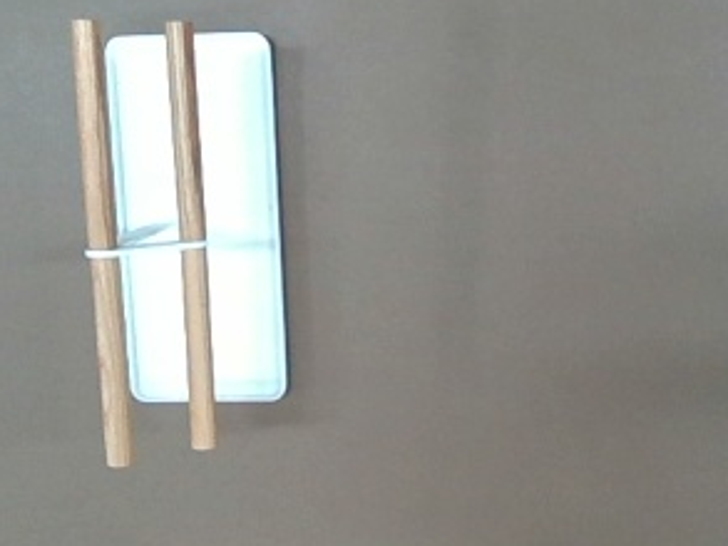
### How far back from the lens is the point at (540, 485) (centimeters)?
Its depth is about 64.8 centimeters.

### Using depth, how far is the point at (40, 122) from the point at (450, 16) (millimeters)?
Around 276 millimeters, point to point.

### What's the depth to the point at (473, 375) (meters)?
It's 0.642 meters away.

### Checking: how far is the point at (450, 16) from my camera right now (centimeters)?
Roughly 61.2 centimeters.

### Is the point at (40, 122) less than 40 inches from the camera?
Yes

